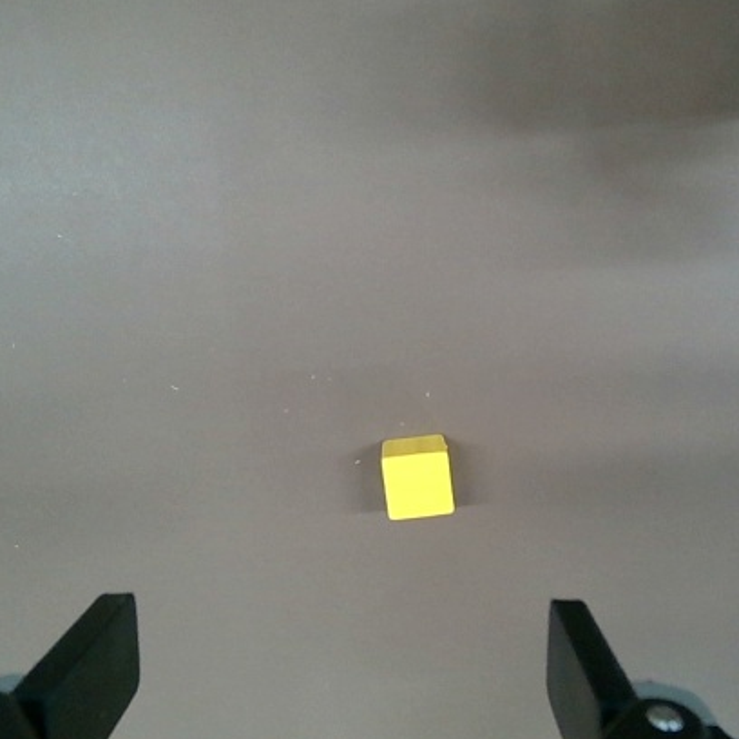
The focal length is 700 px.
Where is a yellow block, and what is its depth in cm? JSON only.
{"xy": [417, 468], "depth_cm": 51.5}
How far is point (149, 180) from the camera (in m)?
0.529
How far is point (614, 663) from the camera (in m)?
0.120
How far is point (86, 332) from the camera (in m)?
0.550
